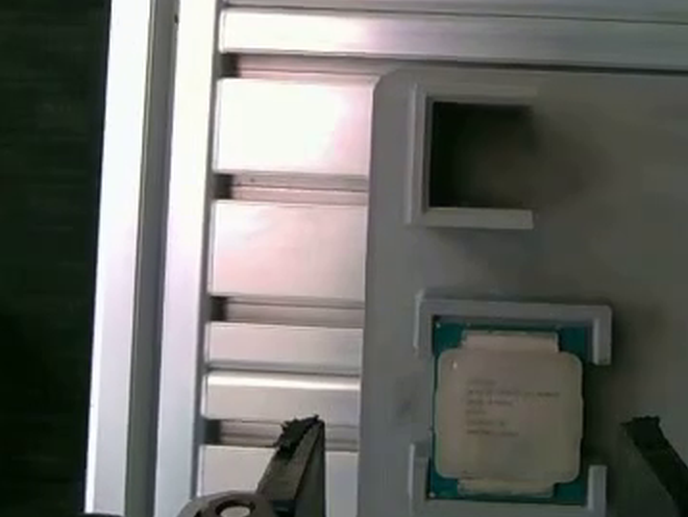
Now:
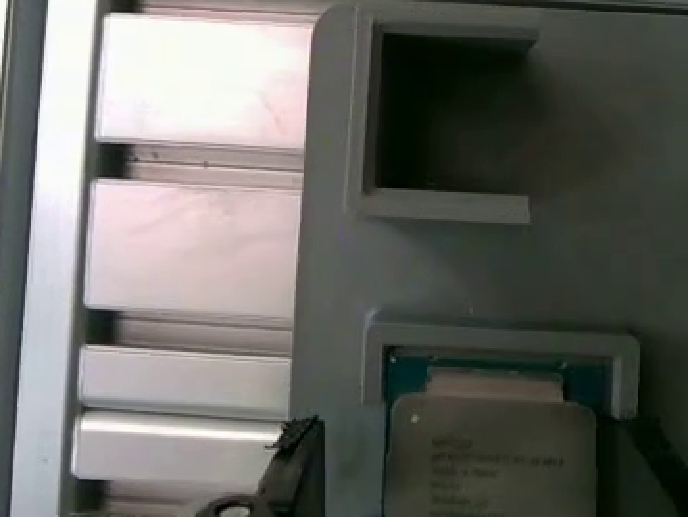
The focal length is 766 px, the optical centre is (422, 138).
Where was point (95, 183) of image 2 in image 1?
[214, 204]
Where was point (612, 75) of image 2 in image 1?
[590, 119]
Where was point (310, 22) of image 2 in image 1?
[371, 82]
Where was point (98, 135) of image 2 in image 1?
[216, 168]
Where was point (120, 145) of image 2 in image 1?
[228, 174]
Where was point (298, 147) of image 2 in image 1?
[363, 174]
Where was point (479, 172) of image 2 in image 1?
[496, 190]
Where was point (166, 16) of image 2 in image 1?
[264, 79]
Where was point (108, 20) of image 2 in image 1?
[220, 83]
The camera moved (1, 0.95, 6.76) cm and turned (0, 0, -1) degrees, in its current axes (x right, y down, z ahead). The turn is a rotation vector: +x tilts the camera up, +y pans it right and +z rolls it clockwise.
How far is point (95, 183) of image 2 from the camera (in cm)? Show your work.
Same point in image 1: (214, 204)
Lens distortion: small
Corrected for the turn = (214, 204) rotated by (0, 0, 1) degrees = (213, 200)
Shift in x = 213 - 95 = 118 px
Pixels from centre = 213 - 422 = -209 px
Depth = (focal length × move right - pixels from centre × move ahead) / shift = (766 × 1 - (-209) × 6.76) / 118 = (766 - (-1412.84)) / 118 = 2178.84 / 118 = 18.5 cm
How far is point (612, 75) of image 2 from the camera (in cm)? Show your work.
Same point in image 1: (590, 119)
Lens distortion: small
Corrected for the turn = (590, 119) rotated by (0, 0, 1) degrees = (590, 122)
Shift in y = 122 - 75 = 47 px
Pixels from centre = 122 - 138 = -16 px
Depth = (focal length × move down - pixels from centre × move ahead) / shift = (766 × 0.95 - (-16) × 6.76) / 47 = (727.7 - (-108.16)) / 47 = 835.86 / 47 = 17.8 cm
